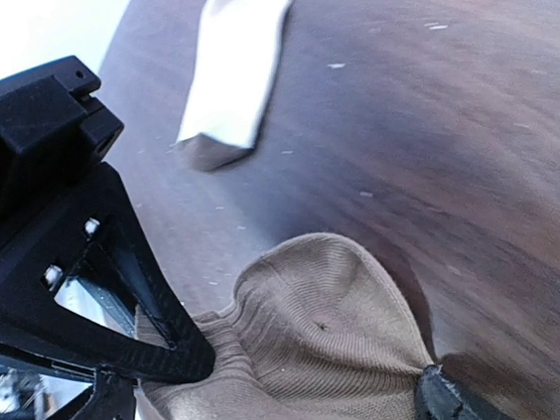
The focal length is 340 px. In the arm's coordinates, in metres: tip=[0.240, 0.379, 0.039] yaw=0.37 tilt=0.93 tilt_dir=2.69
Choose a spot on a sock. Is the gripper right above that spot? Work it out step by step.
Sock: at (243, 11)
Going straight down, the gripper lands at: (312, 379)
Error right in the image ≈ -0.042 m
Error up in the image ≈ 0.189 m
Image right, in the arm's axes = (cos(yaw), sin(yaw)) = (cos(0.37), sin(0.37)) = (0.932, 0.362)
Image up, in the arm's axes = (-sin(yaw), cos(yaw)) = (-0.362, 0.932)
Move = error right * image right + error up * image up = -0.042 * (0.932, 0.362) + 0.189 * (-0.362, 0.932) = (-0.108, 0.161) m
New position = tip + move = (0.240, 0.379) + (-0.108, 0.161) = (0.132, 0.540) m
Length of the move = sqrt((-0.108)^2 + 0.161^2) = 0.194 m
Lined up (within 0.02 m)? 0.194 >= 0.02, so no
